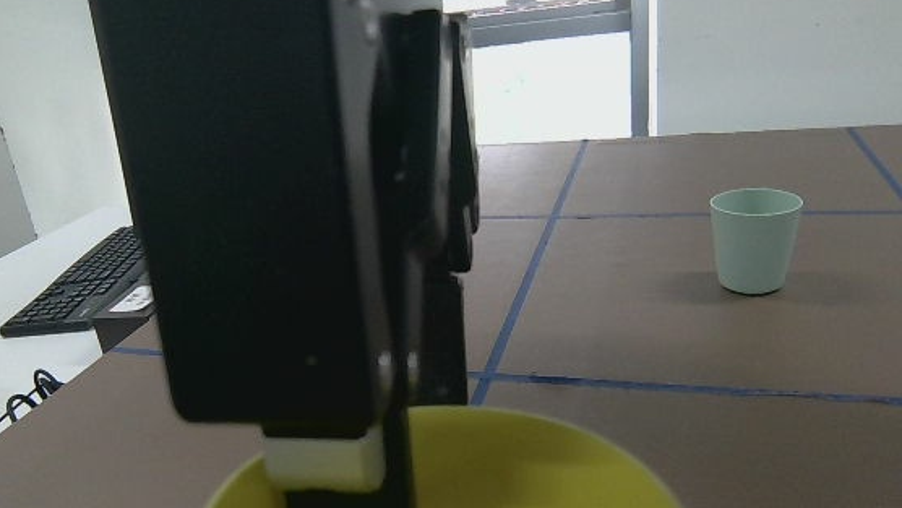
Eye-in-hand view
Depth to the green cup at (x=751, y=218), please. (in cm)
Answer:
~68 centimeters
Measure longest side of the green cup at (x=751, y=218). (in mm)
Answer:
~103 millimeters
